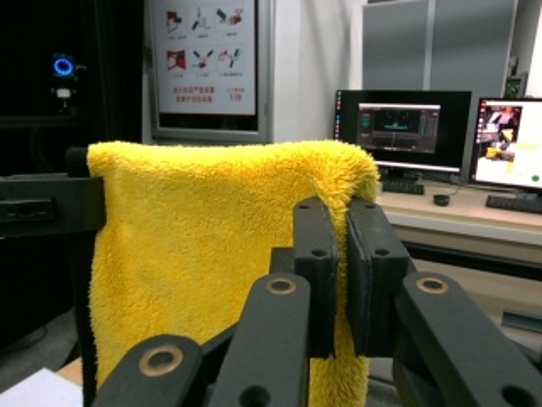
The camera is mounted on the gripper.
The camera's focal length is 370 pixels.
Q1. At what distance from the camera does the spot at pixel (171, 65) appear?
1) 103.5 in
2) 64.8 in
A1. 2) 64.8 in

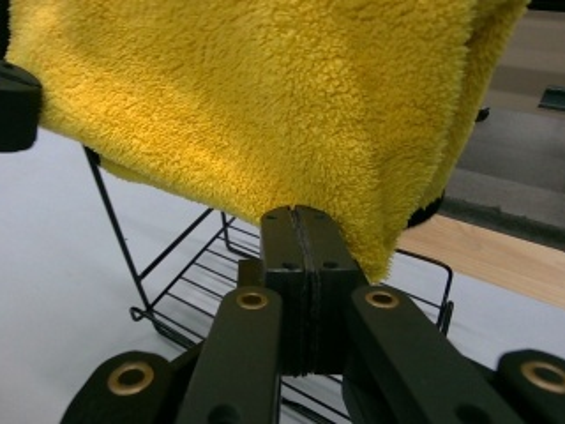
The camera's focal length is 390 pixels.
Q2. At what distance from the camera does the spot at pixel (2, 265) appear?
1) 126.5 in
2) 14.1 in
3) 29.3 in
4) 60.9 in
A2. 2) 14.1 in

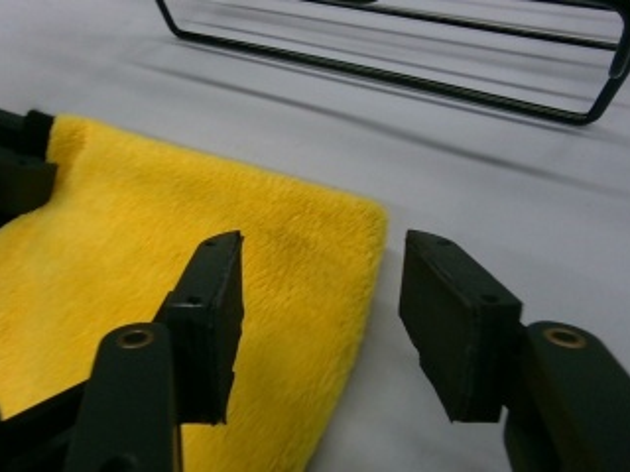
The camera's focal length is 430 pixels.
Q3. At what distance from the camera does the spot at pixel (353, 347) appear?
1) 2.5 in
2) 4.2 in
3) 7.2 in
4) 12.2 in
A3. 2) 4.2 in

